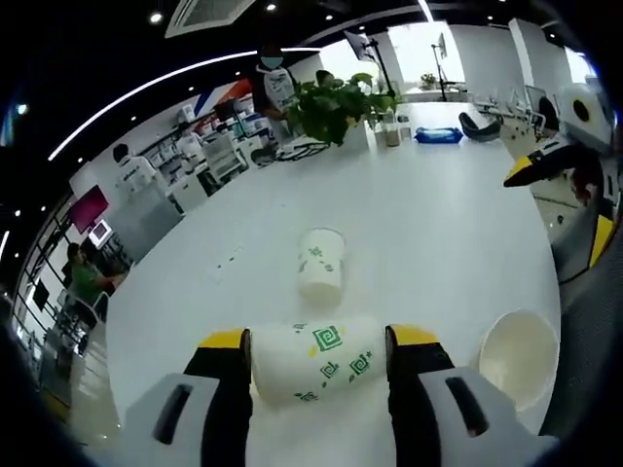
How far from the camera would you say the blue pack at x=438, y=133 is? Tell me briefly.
Roughly 22.0 in.
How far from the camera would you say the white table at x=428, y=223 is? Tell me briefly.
Roughly 12.4 in.
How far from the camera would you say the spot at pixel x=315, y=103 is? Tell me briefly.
Roughly 21.3 in.
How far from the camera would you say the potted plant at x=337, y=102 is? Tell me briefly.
Roughly 21.1 in.
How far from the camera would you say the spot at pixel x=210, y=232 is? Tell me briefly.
Roughly 22.9 in.
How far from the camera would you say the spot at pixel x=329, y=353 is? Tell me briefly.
Roughly 3.9 in.
